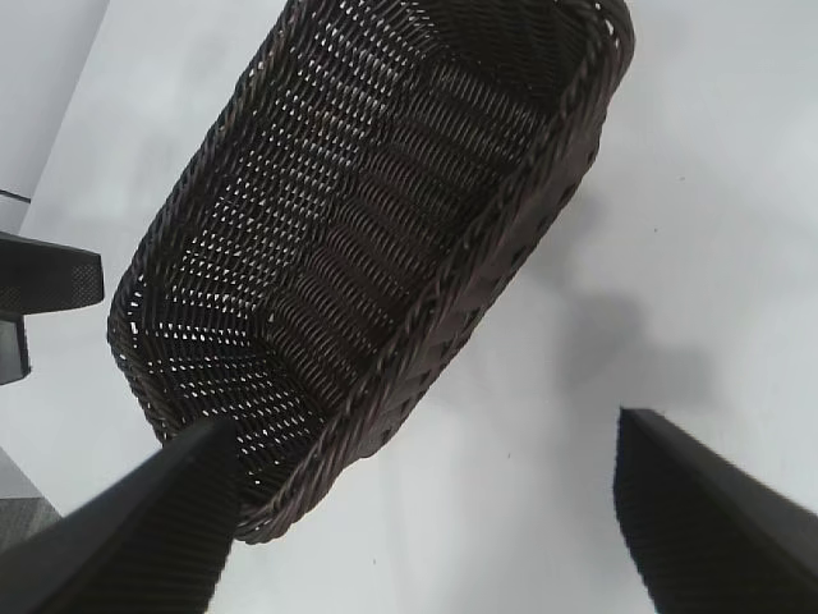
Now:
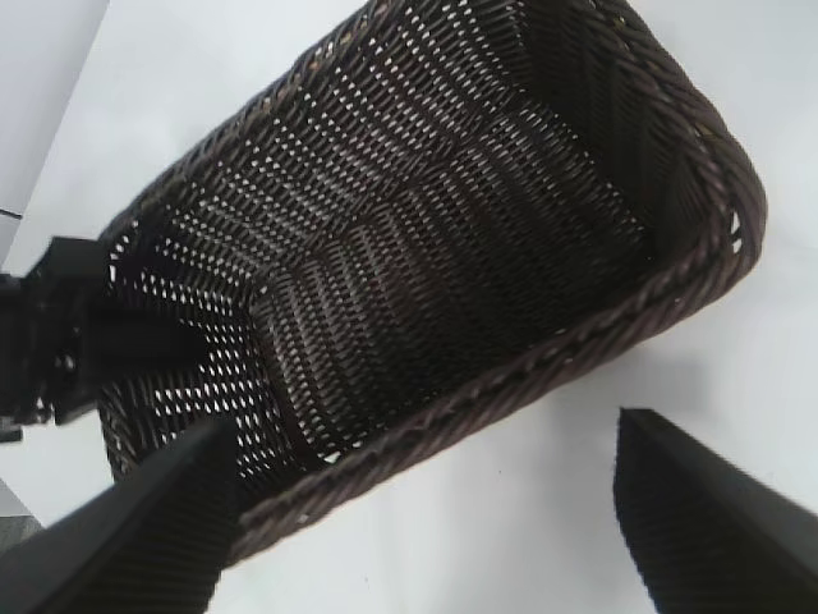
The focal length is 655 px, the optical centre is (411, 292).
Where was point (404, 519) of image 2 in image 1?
[413, 504]
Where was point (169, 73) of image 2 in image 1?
[177, 55]
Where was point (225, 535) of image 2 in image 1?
on the gripper
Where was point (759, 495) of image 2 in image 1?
on the gripper
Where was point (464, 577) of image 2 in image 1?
[473, 562]
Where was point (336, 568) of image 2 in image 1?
[345, 552]
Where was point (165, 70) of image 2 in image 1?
[173, 52]
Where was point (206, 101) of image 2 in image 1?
[215, 83]
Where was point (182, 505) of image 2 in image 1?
on the gripper
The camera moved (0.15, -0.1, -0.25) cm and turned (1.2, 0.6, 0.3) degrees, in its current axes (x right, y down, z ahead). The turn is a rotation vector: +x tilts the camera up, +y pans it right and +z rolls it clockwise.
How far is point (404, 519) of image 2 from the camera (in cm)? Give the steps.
In image 1: (413, 504)
Lens distortion: small
Without the rotation = (413, 504) rotated by (-1.2, -0.6, -0.3) degrees = (407, 519)
Shift in x = 407 - 404 = 3 px, too small to triangulate
Depth by eye ≈ 30.6 cm
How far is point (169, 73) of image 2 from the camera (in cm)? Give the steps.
In image 1: (177, 55)
Lens distortion: small
Without the rotation = (177, 55) rotated by (-1.2, -0.6, -0.3) degrees = (170, 71)
Shift in y = 71 - 73 = -2 px, too small to triangulate
Depth by eye ≈ 48.8 cm
